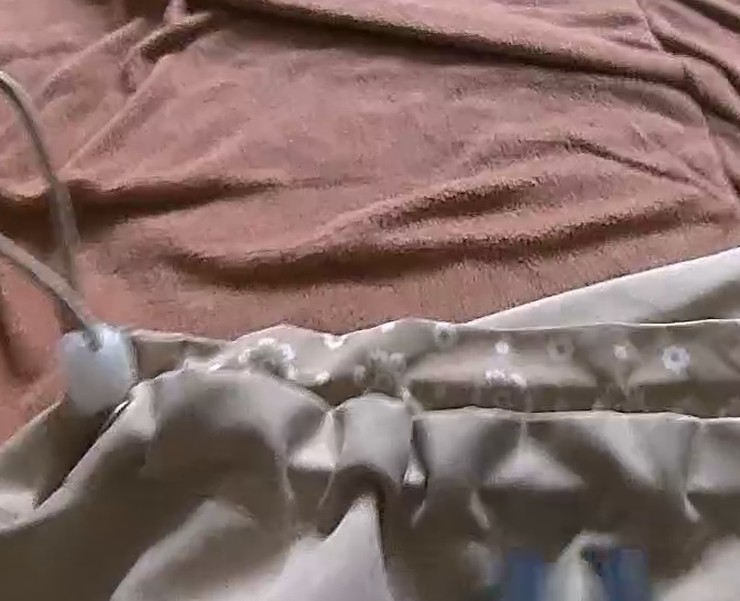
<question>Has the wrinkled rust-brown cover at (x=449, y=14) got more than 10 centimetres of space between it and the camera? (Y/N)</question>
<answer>Y</answer>
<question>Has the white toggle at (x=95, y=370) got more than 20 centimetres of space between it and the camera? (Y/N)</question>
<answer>N</answer>
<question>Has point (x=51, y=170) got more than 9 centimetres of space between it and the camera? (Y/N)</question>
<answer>Y</answer>
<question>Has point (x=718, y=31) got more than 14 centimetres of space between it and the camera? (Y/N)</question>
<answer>Y</answer>
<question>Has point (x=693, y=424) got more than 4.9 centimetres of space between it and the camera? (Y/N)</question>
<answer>Y</answer>
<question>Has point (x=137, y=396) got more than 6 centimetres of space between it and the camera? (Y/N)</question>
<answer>Y</answer>
